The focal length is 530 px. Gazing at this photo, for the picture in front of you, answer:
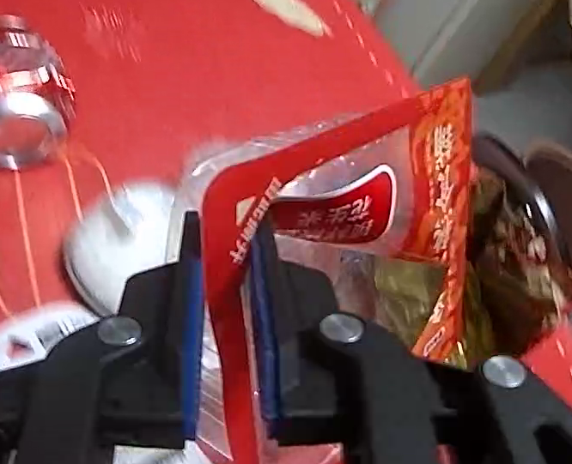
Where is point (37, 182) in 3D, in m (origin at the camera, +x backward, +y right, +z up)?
(-0.330, -0.167, 0.028)

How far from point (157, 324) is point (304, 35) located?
1.722 feet

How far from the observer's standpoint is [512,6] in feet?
5.737

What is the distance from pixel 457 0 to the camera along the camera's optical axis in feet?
5.301

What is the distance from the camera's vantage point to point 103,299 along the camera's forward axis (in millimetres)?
295

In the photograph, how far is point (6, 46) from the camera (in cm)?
31.5

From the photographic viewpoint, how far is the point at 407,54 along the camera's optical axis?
1.848 m

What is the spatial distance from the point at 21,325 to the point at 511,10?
2011 millimetres

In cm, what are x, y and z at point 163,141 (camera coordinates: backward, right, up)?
(-39.7, -9.5, 6.9)

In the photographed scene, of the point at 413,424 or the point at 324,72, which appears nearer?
the point at 413,424

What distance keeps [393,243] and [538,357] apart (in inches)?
14.23

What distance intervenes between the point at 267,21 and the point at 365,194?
45.3 centimetres

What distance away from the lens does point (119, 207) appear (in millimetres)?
313

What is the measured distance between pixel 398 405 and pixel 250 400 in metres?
0.069

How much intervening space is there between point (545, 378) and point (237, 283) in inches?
16.40

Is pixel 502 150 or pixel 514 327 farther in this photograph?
pixel 502 150

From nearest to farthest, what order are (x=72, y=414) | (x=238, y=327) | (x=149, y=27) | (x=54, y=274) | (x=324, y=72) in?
(x=72, y=414) < (x=238, y=327) < (x=54, y=274) < (x=149, y=27) < (x=324, y=72)

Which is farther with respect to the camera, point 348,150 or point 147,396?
point 348,150

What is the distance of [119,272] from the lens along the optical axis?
0.299m

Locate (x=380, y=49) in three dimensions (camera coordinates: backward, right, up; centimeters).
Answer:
(-61.1, 11.9, 21.8)

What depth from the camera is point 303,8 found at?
59.1cm

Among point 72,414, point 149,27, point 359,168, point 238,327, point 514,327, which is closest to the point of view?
point 72,414

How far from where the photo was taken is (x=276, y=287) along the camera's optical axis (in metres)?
0.098
